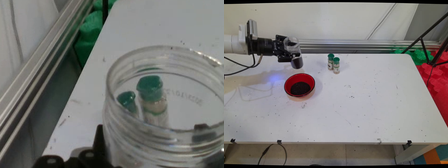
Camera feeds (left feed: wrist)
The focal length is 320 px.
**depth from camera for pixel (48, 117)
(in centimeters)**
93

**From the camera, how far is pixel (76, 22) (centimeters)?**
96

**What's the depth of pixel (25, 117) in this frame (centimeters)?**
67

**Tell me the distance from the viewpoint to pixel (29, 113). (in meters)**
0.69

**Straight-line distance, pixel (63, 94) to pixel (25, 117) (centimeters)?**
37

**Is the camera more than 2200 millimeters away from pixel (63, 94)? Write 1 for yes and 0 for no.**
0

